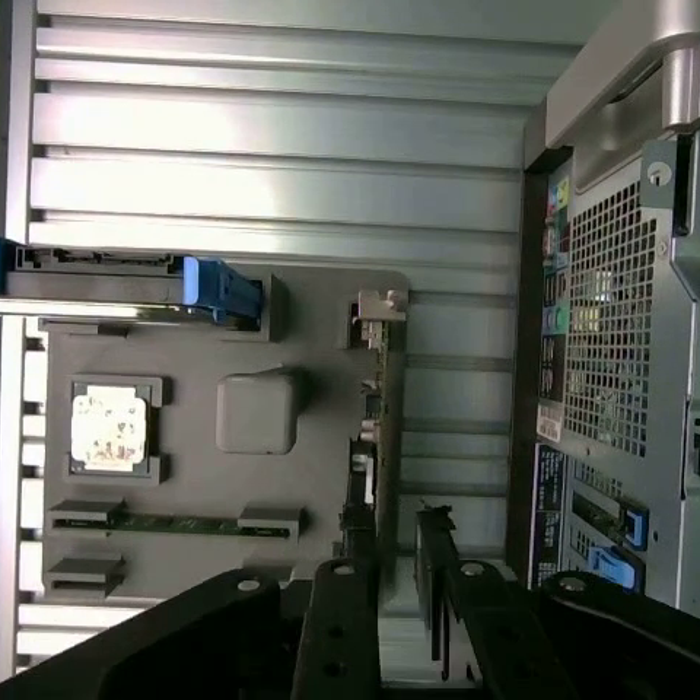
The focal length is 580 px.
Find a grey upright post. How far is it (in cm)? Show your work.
Pixel: (257, 411)
Edges: (257, 372), (257, 454)
Apparent span = 454 - 372 = 82 px
Physical span: about 3.0 cm
Depth = focal length * physical span / apparent span = 580 * 3.0 / 82 = 21.2 cm
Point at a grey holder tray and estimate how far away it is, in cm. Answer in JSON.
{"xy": [324, 299], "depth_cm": 35.3}
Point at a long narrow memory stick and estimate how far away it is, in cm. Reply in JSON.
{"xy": [177, 522], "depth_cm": 34.0}
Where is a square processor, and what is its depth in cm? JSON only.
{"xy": [107, 426], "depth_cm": 33.6}
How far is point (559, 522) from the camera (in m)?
0.345
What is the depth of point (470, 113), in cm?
35.4
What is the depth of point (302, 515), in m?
0.356
